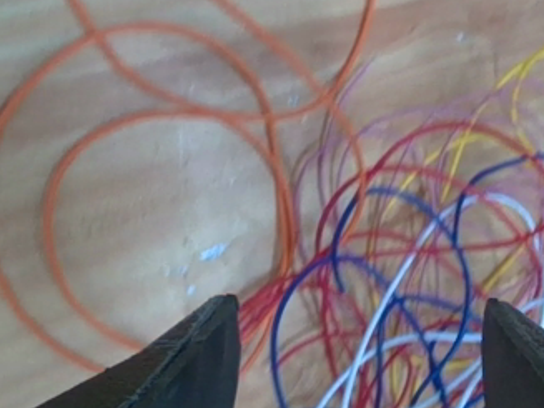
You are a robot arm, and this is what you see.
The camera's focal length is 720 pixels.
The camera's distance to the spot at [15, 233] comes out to 20.5 cm.
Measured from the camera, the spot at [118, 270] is 21.8 cm away.
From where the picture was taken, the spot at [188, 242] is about 22.5 cm away.
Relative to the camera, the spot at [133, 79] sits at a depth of 21.0 cm.
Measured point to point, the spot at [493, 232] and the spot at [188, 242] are 12.1 cm apart.
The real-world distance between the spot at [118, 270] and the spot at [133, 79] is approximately 5.6 cm.
